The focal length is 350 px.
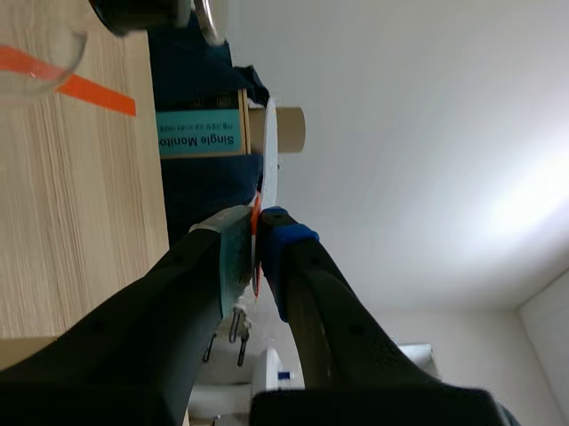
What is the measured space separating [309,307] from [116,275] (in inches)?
12.26

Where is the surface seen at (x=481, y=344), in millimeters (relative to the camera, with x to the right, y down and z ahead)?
(1312, 919, 2359)

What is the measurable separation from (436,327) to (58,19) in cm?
272.5

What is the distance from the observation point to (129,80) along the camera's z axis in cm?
38.4

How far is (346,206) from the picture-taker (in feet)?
4.951

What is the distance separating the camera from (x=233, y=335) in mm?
2011

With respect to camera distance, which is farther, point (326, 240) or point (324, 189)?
point (326, 240)

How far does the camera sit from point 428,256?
72.41 inches

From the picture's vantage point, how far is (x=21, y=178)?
0.736 feet

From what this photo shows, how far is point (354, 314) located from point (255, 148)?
528 mm

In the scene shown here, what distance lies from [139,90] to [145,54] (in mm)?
57

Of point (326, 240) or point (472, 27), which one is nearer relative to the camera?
point (472, 27)

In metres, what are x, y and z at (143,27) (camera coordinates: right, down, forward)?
(-0.051, -0.064, 0.120)

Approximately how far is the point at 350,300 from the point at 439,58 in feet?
3.650

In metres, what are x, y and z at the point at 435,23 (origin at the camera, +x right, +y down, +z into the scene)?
(0.390, -0.506, 0.925)

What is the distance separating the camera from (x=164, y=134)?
20.38 inches

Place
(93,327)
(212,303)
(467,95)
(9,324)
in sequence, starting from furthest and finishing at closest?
1. (467,95)
2. (9,324)
3. (212,303)
4. (93,327)

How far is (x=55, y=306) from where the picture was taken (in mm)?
249

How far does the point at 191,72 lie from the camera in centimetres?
49.6

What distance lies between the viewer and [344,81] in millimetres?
1045

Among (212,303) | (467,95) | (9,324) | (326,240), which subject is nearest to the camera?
(212,303)

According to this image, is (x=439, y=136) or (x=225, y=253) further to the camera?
(x=439, y=136)

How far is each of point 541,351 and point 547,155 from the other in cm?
161.7
